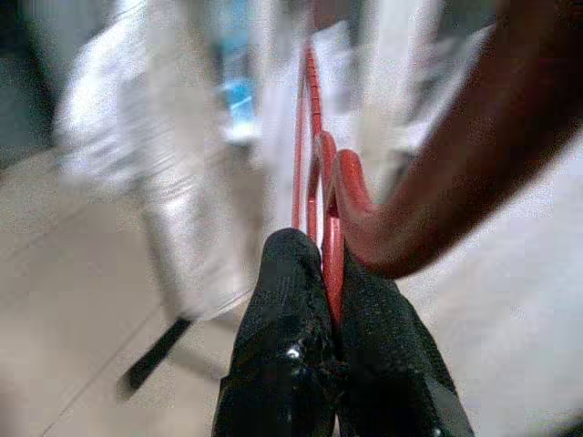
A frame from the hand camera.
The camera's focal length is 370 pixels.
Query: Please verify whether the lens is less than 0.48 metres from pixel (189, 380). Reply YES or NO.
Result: NO
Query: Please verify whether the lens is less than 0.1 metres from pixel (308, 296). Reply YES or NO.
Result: YES
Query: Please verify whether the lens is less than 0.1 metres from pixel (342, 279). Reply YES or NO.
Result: YES
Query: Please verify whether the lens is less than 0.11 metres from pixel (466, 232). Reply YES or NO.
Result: YES
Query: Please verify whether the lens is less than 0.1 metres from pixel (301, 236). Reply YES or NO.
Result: YES
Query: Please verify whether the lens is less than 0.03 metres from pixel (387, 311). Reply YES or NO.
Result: NO
